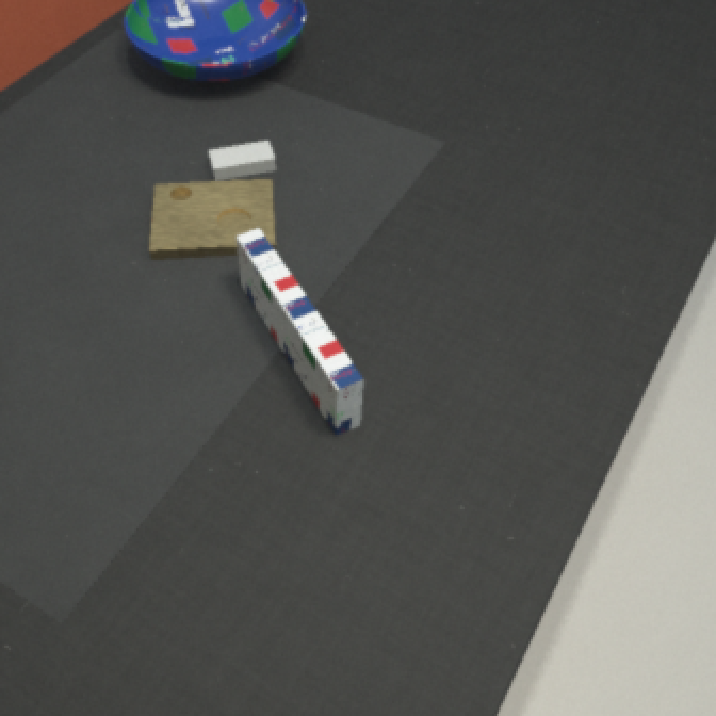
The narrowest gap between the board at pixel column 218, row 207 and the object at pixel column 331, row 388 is 3.0 cm.
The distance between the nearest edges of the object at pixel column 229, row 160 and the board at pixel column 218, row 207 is 1.6 cm.
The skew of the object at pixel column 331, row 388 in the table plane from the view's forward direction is 32°.
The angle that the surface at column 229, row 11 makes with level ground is 30°.
